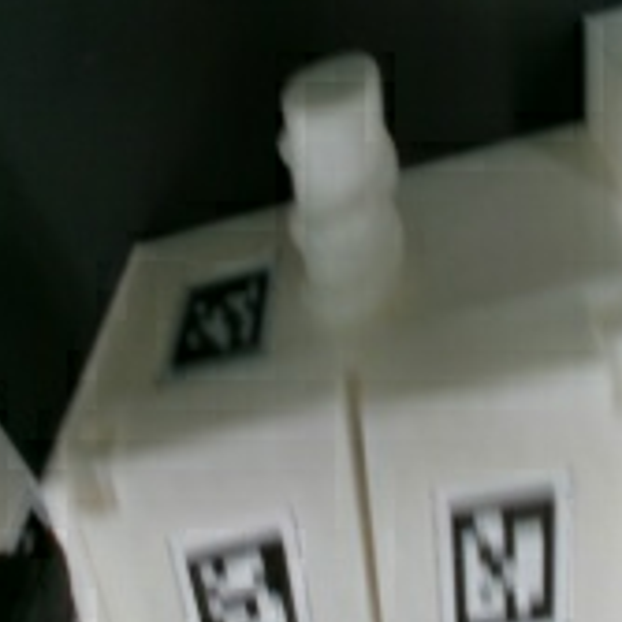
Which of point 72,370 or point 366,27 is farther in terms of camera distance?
point 72,370

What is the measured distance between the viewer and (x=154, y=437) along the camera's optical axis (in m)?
0.114

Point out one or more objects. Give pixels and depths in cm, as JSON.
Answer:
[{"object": "cabinet", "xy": [366, 396], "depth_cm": 10.6}, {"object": "short round white peg", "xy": [337, 143], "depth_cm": 11.3}]

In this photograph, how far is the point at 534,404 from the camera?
4.05 inches

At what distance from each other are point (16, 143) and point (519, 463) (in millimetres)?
133

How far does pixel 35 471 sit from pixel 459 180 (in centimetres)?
13.9

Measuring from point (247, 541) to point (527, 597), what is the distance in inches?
2.19

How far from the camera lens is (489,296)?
0.115 meters

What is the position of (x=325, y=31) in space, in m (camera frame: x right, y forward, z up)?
(0.004, 0.145, 0.039)

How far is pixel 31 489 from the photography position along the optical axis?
7.50 inches

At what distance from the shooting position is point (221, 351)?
0.413ft

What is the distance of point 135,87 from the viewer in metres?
0.152

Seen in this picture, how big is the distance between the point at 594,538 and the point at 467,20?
7.3 centimetres

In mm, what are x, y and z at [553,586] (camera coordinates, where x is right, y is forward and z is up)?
(48, 115, -31)

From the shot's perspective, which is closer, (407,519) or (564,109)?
(407,519)

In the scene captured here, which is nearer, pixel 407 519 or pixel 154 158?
pixel 407 519

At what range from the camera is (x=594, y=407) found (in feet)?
0.335

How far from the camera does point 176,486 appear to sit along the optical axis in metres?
0.113
